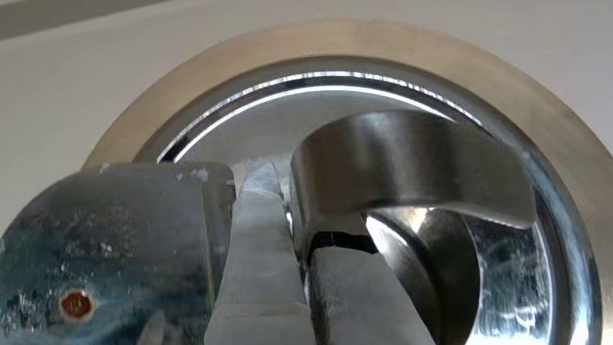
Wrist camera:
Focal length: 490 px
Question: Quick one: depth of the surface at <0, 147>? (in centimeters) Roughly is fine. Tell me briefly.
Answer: The depth of the surface at <0, 147> is 27 cm.

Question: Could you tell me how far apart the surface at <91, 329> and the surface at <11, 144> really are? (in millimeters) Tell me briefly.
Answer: Measured in 3D, the distance from the surface at <91, 329> to the surface at <11, 144> is 148 mm.

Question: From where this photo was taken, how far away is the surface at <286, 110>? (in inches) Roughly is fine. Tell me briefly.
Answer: The estimated depth of the surface at <286, 110> from the camera is 10 in.

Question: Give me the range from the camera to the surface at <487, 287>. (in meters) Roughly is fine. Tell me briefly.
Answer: In this image, the depth of the surface at <487, 287> is roughly 0.25 m.

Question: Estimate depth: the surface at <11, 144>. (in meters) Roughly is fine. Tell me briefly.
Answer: The camera sees the surface at <11, 144> at a depth of 0.27 m.

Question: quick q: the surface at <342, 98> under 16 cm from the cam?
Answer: Nope.

